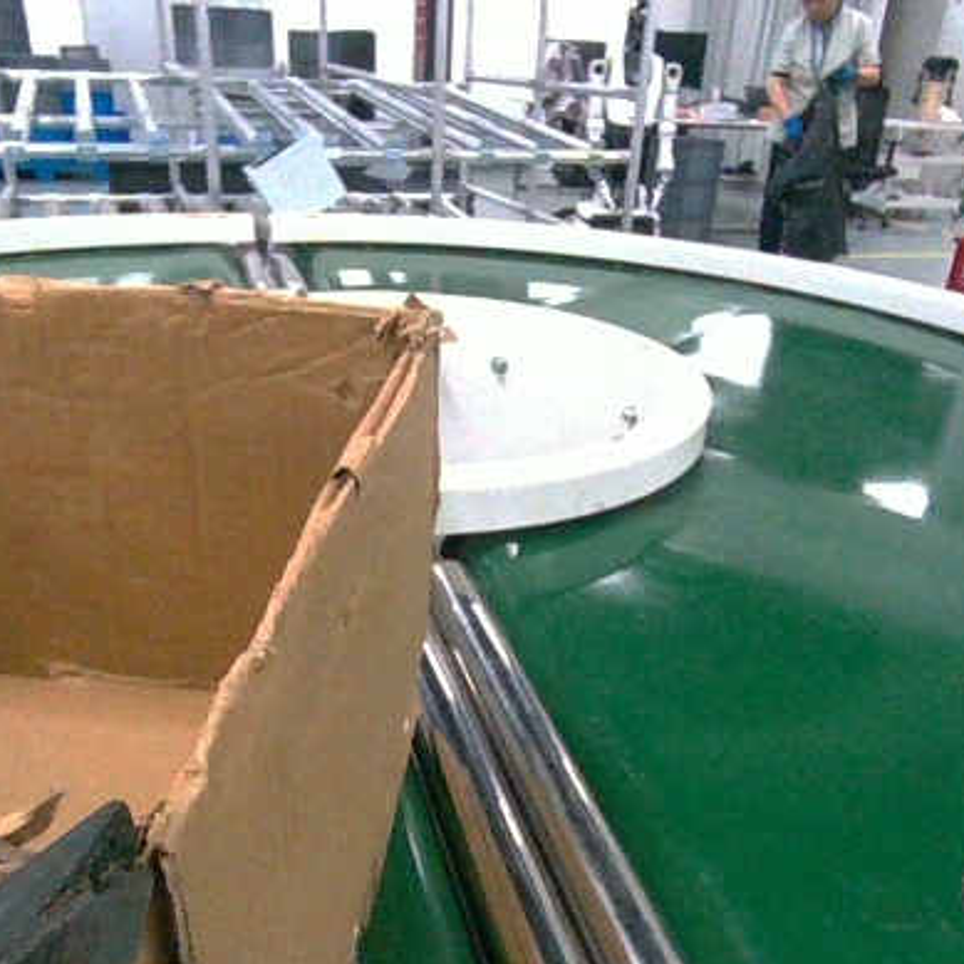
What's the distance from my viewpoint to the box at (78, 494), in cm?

44.1

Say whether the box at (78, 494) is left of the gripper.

Yes.

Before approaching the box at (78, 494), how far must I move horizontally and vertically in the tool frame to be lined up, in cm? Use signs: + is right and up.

-18.6, -10.5

